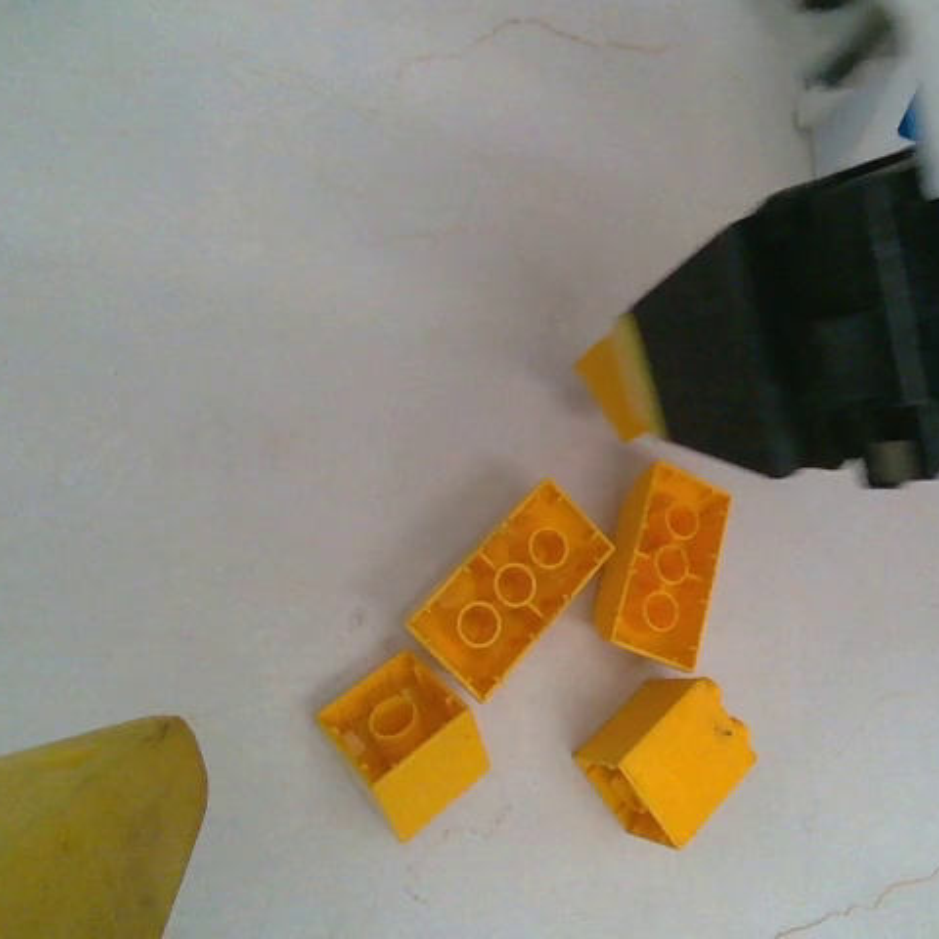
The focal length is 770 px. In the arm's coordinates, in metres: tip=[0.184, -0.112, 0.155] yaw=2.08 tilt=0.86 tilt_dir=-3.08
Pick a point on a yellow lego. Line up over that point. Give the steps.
Yellow lego: at (670, 758)
Spot straight below the gripper: (372, 731)
Gap right in the picture: about 0.083 m
Gap up in the picture: about -0.009 m
Picture right, in the arm's axes = (cos(yaw), sin(yaw)) = (cos(2.08), sin(2.08)) = (-0.487, 0.873)
Picture up, in the arm's axes = (-sin(yaw), cos(yaw)) = (-0.873, -0.487)
Move = gap right * picture right + gap up * picture up = 0.083 * (-0.487, 0.873) + (-0.009) * (-0.873, -0.487) = (-0.033, 0.077) m
Target = tip + move = (0.184, -0.112) + (-0.033, 0.077) = (0.151, -0.035) m
Length of the move = sqrt((-0.033)^2 + 0.077^2) = 0.084 m
Lined up to begin with (within 0.02 m)? 0.084 >= 0.02, so no
